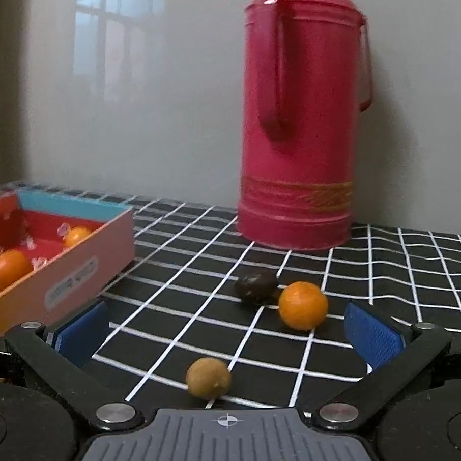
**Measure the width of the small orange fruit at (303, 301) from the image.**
about 1.5in

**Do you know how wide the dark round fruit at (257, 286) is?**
about 1.4in

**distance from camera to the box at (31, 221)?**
about 16.3in

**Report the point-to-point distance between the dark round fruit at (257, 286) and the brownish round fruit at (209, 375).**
about 4.6in

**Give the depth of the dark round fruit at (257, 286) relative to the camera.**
about 12.1in

